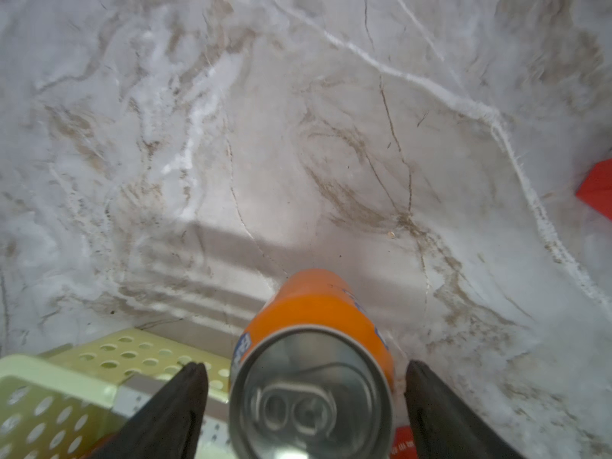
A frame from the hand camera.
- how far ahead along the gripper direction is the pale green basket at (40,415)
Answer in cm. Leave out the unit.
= 2.3
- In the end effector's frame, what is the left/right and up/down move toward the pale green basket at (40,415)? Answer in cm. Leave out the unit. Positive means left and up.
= [15.3, -6.7]
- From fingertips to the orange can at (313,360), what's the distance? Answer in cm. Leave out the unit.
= 1.5
